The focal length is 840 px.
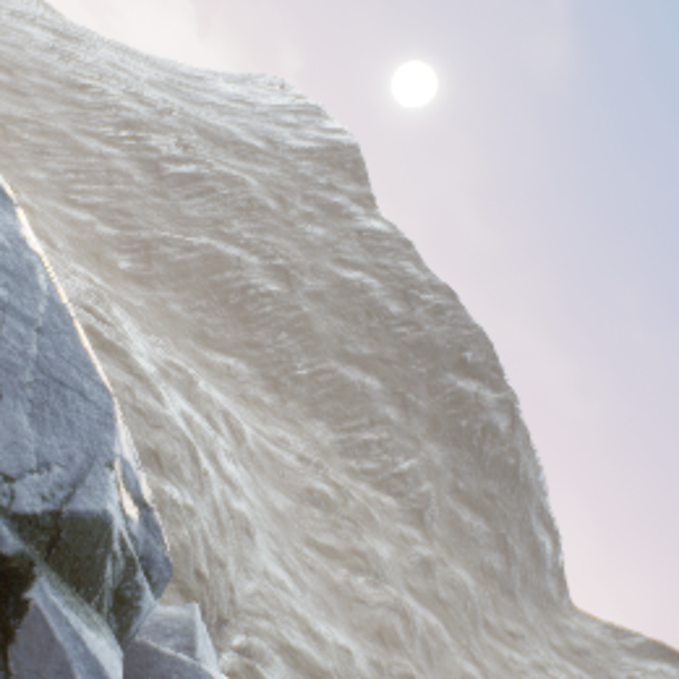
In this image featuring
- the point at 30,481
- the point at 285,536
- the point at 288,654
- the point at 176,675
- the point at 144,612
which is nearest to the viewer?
the point at 30,481

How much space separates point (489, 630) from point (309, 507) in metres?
25.6

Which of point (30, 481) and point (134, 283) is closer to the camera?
point (30, 481)

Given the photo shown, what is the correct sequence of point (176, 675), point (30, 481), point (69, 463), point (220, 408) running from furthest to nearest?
point (220, 408), point (176, 675), point (69, 463), point (30, 481)

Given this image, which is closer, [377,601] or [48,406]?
[48,406]

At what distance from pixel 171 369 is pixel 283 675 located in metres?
22.7

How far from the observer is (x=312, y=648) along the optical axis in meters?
44.0

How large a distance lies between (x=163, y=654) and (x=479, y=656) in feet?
193

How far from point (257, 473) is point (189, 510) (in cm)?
2275

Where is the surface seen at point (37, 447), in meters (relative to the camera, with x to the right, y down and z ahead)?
(-5.33, 1.89, 14.04)

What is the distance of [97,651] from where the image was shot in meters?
13.6

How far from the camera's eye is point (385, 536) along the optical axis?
72.6 meters

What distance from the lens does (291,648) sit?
41538mm

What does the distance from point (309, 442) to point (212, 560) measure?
128 ft

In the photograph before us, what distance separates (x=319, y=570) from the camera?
186 feet

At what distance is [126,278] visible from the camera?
75536mm

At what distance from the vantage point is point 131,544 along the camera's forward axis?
55.7 feet

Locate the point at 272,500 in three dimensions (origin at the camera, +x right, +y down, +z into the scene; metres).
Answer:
(-5.14, 11.33, 59.46)

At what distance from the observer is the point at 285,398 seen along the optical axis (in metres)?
80.0

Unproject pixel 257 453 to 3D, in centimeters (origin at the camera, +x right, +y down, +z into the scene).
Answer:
(-669, 859, 6351)

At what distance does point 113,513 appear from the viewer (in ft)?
49.9

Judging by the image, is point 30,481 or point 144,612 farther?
point 144,612

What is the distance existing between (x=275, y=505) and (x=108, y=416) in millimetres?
44171
